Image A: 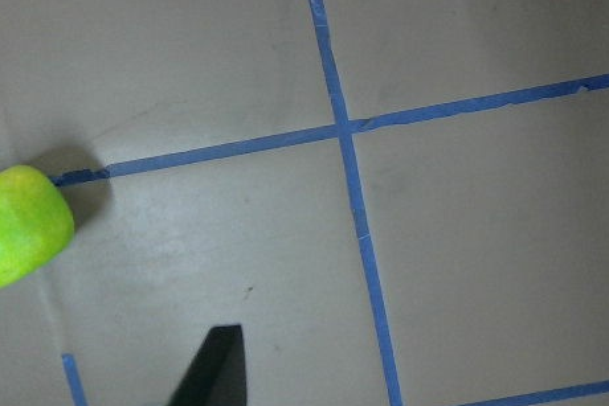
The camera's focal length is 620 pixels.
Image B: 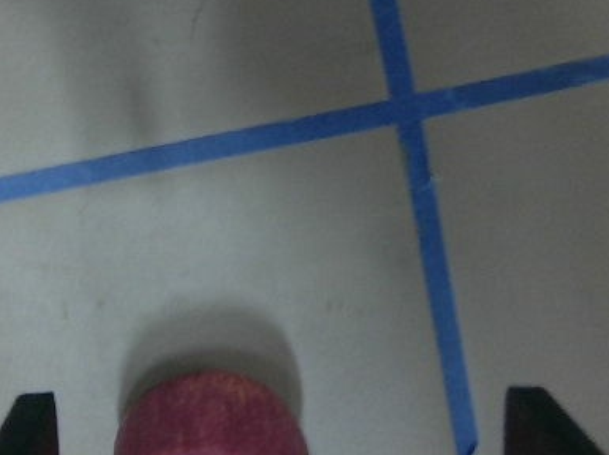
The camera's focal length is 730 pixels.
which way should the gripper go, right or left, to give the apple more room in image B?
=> right
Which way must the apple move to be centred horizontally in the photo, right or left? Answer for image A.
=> right
